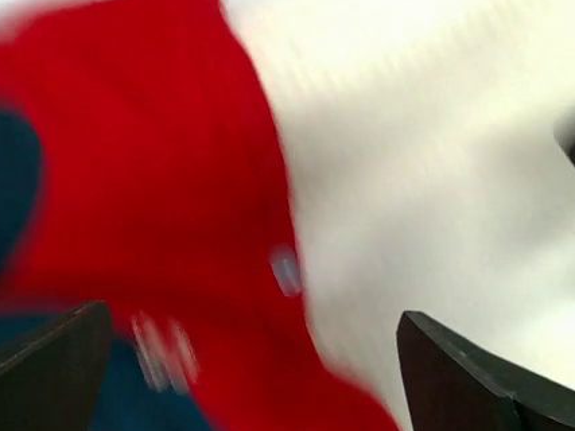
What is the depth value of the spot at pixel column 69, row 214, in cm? 27.1
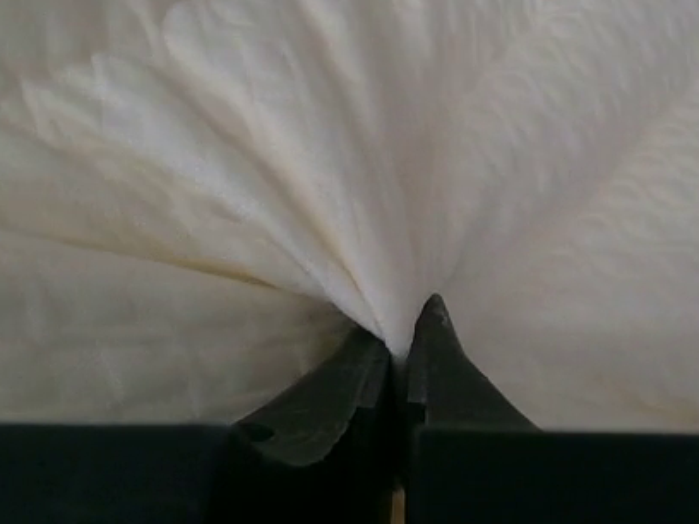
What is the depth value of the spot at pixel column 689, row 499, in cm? 3.0
